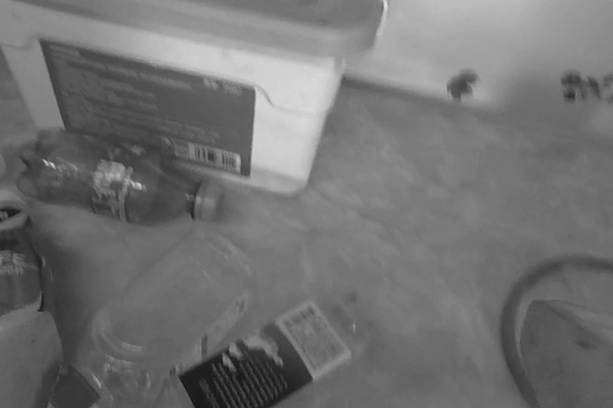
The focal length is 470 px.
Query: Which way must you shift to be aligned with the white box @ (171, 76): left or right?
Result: left
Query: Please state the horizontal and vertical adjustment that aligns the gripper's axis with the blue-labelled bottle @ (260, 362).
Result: 13 mm to the left / 140 mm down
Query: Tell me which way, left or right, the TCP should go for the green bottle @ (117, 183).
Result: left
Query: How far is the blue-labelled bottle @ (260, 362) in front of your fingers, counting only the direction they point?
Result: 111 mm
